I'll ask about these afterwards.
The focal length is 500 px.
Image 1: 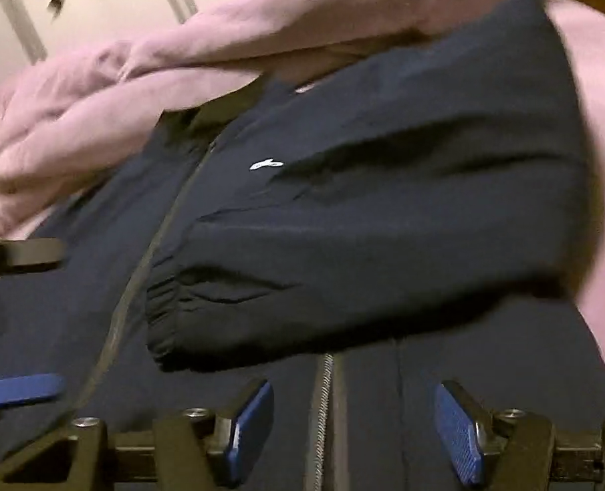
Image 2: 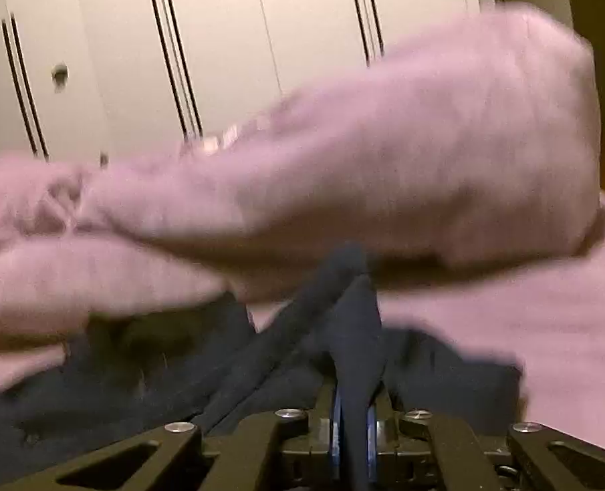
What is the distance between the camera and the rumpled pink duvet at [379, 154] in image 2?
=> Approx. 0.445 meters.
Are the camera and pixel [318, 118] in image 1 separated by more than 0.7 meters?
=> Nope.
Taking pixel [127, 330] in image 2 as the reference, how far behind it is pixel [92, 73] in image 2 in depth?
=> Approx. 1.500 meters.
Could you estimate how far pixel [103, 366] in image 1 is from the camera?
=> Approx. 0.288 meters.
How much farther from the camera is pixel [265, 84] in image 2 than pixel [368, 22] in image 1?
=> 1.367 meters.
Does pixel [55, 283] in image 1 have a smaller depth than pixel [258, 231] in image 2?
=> Yep.
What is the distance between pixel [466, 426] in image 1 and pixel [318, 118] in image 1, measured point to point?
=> Approx. 0.360 meters.
